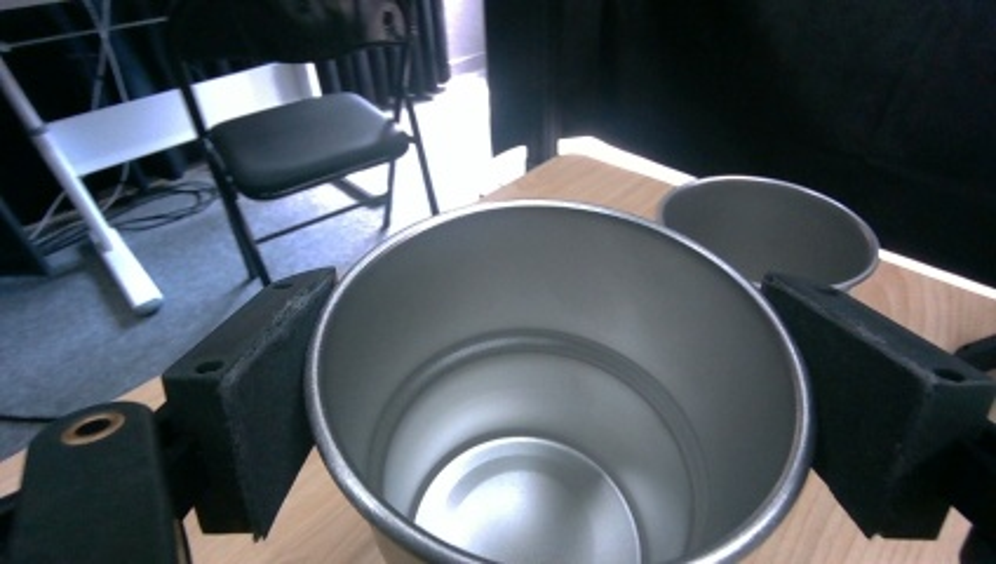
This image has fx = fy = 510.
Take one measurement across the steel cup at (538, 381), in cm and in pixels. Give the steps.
Real size ≈ 7.6 cm
Edge pixels: (306, 381), (806, 381)
Size in pixels = 806 − 306 = 500 px
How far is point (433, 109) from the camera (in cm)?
235.9
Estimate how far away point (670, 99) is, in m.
1.378
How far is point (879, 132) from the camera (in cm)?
102.7
